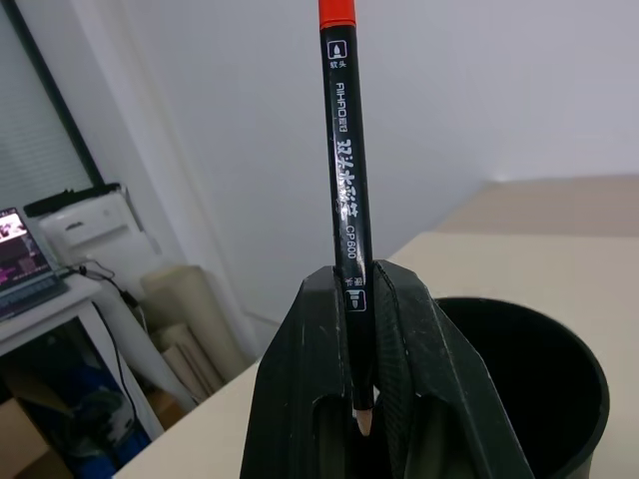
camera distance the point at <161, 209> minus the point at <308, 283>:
109.2 centimeters
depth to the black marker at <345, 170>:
9.8 centimeters
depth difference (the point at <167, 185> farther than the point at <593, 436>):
106.4 centimeters
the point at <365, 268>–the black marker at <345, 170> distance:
2.5 centimeters
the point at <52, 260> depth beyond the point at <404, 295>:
101.3 centimeters
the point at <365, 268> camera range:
9.3 centimeters
